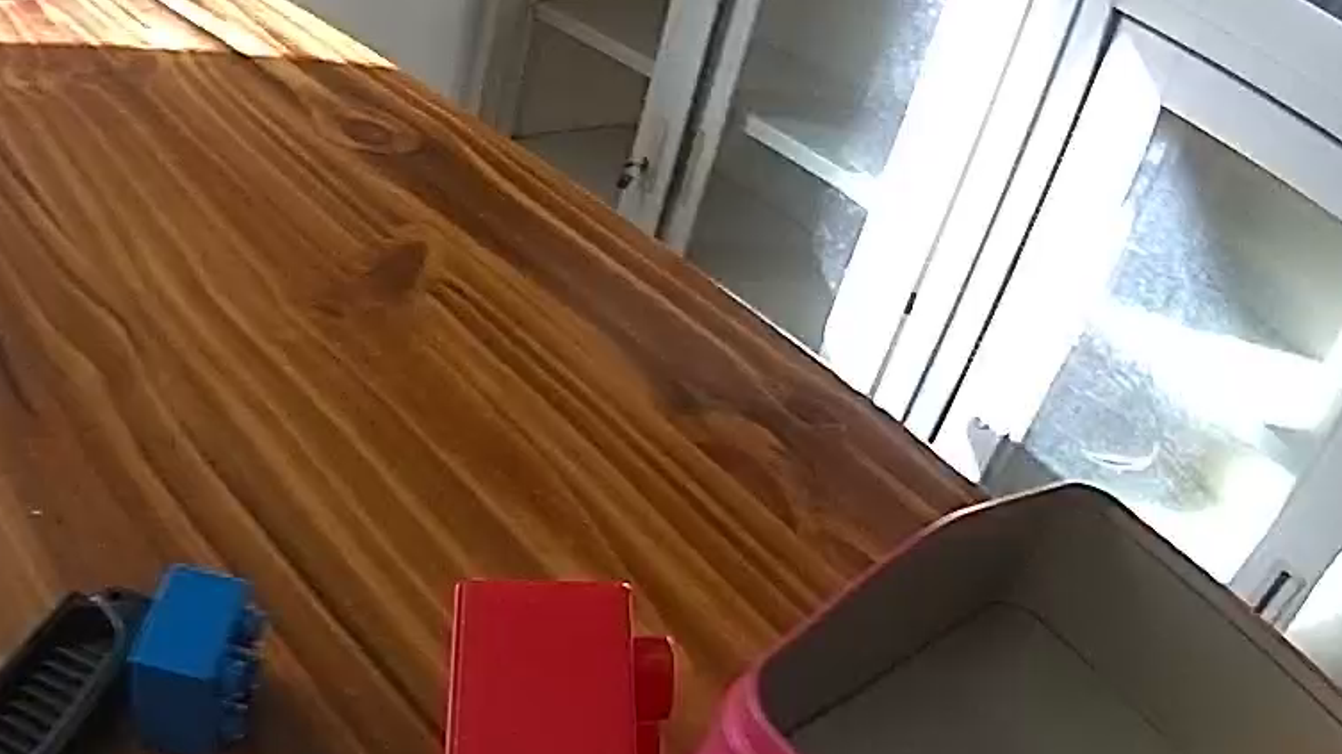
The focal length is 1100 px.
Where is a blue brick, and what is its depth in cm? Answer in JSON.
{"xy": [196, 653], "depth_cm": 23.0}
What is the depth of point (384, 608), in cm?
29.4
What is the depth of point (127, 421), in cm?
32.7
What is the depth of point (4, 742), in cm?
21.9
